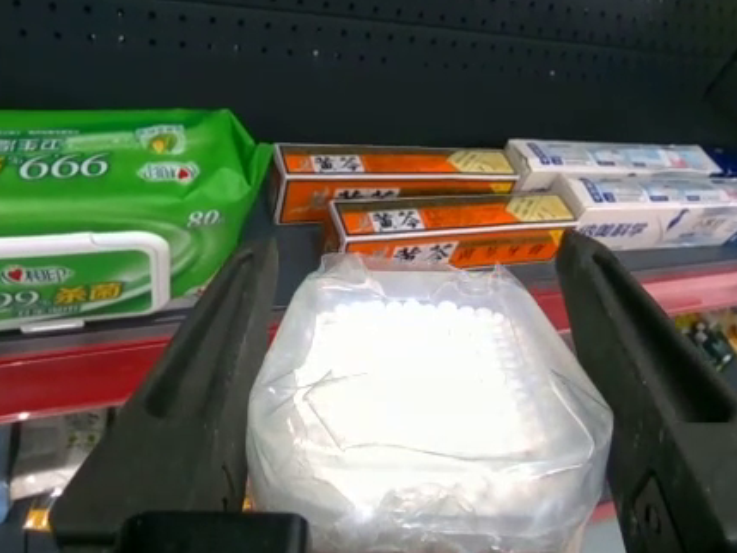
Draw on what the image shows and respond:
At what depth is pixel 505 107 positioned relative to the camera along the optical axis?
604mm

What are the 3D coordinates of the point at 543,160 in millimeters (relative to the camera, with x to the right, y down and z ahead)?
(136, -90, 443)

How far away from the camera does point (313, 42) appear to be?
0.539m

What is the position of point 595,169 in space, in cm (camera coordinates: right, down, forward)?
(18.0, -8.5, 45.1)

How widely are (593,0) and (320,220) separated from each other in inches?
16.78

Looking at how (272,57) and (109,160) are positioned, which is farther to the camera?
(272,57)

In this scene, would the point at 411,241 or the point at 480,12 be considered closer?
the point at 411,241

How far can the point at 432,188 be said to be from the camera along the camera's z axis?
41.2 centimetres

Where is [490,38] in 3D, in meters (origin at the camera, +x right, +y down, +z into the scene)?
(0.128, -0.251, 0.597)

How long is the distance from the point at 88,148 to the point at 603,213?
344 millimetres

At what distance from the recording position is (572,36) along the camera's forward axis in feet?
2.063

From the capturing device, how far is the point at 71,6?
454 millimetres

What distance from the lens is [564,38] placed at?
0.625m

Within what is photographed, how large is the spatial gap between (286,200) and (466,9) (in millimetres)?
320

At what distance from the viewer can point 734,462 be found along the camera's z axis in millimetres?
78

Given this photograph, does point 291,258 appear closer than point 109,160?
No

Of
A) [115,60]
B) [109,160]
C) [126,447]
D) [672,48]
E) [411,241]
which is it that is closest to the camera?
[126,447]

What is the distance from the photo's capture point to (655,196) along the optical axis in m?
0.445

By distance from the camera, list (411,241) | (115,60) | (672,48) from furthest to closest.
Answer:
(672,48) > (115,60) > (411,241)

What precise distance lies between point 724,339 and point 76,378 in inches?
41.62

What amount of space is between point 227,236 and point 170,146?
51 millimetres

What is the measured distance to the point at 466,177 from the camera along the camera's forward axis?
0.417 meters

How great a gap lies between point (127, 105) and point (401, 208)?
0.814 ft
